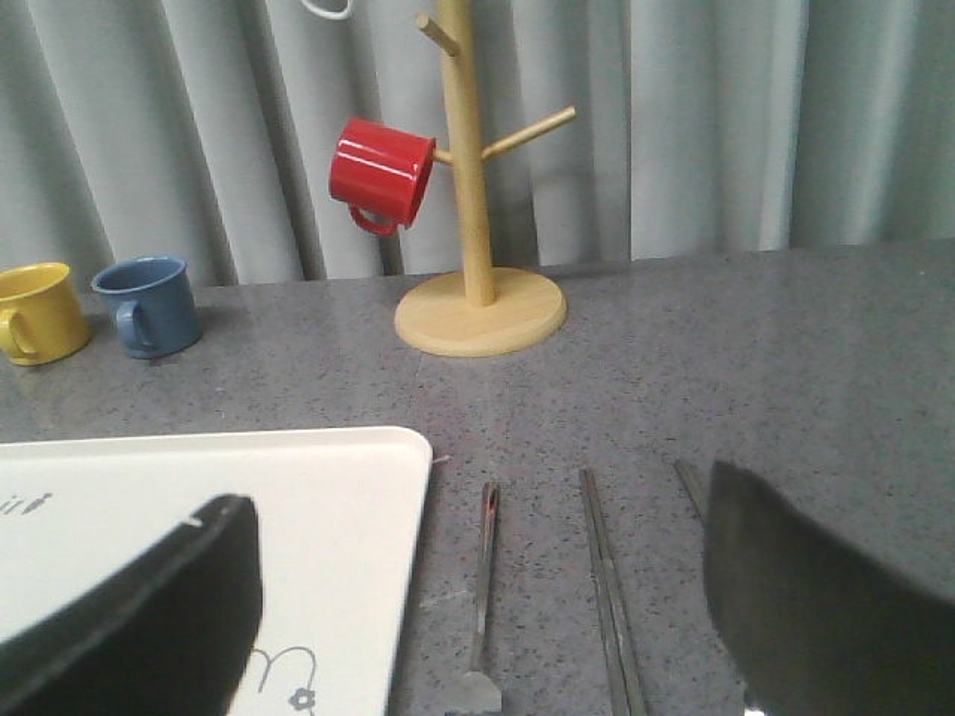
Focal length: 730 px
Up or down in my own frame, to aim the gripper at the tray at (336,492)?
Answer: down
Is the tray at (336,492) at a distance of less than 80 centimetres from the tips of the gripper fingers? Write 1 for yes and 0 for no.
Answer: 1
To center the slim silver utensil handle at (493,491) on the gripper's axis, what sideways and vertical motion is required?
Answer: right by 0.7 centimetres, then down by 16.3 centimetres
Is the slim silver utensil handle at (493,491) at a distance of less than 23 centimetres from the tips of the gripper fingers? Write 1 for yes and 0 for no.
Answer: 0
